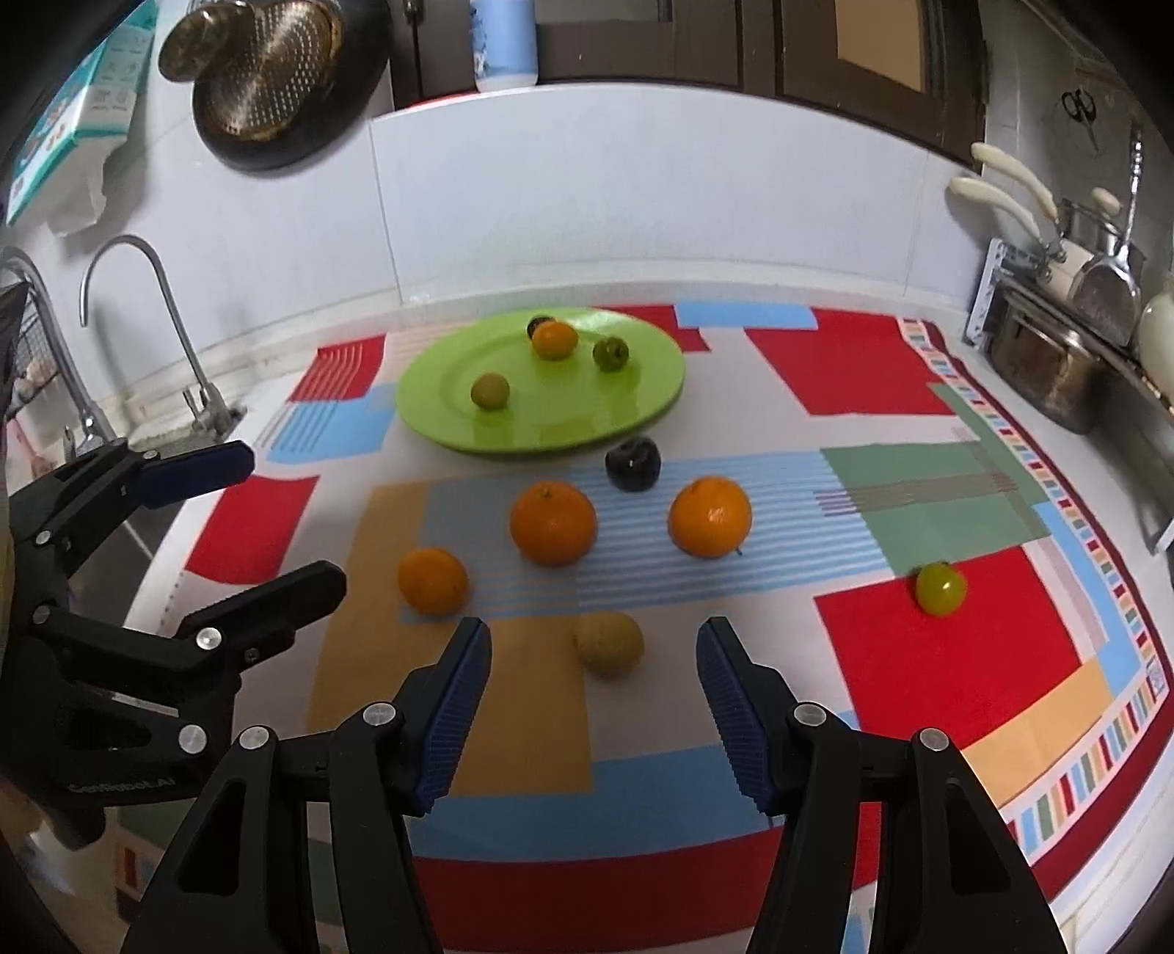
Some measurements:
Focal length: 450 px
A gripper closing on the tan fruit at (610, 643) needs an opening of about 0.027 meters.
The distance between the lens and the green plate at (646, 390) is 0.305 meters.
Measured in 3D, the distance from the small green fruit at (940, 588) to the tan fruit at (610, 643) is 0.164 meters.
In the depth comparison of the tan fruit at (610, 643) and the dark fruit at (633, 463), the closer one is the tan fruit.
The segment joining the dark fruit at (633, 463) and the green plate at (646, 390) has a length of 0.090 meters.
